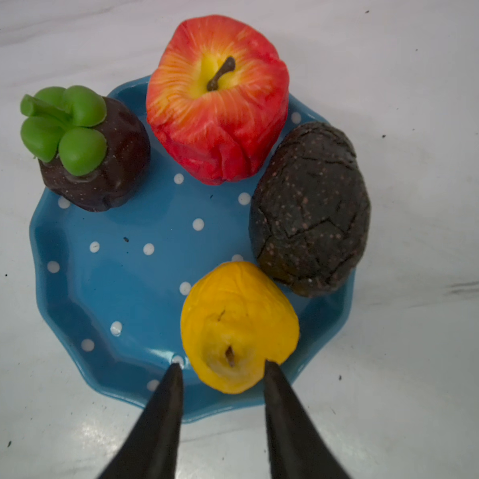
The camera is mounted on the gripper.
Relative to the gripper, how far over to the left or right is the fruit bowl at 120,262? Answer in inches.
Left 2.6 in.
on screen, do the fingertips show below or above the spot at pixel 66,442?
Above.
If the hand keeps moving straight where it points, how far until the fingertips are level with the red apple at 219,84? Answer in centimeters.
Approx. 6.5 cm.
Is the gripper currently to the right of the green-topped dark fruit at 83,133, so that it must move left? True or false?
True.
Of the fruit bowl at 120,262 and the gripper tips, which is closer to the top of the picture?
The fruit bowl at 120,262.
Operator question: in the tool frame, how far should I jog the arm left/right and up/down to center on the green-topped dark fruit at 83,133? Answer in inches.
Left 2.6 in, then up 2.7 in.
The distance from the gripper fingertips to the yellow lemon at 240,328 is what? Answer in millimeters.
Approx. 19 mm.
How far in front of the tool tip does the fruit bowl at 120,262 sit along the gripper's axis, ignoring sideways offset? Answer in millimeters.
Approx. 82 mm.
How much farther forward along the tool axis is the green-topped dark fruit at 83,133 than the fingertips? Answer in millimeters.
Approx. 68 mm.
